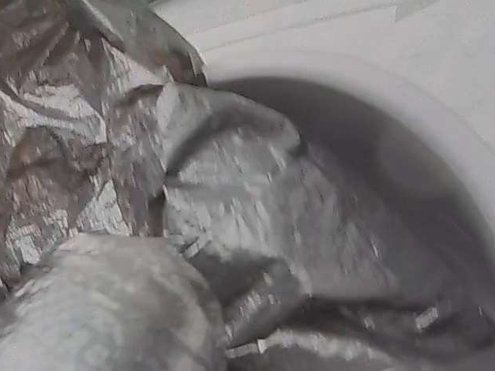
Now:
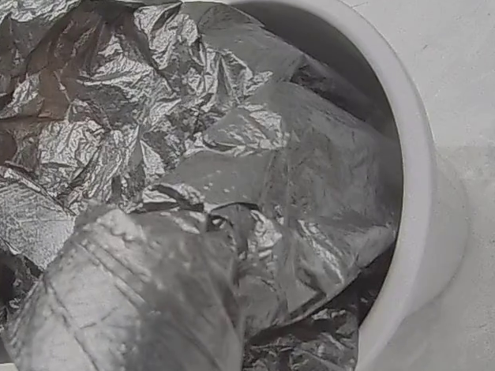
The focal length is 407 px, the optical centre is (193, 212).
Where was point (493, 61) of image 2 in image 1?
out of view
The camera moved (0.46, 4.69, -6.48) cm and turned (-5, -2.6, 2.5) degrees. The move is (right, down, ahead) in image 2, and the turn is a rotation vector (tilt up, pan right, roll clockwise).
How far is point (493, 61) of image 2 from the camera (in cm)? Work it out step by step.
In image 1: out of view, so can't triangulate
Estimated depth ~ 29.6 cm
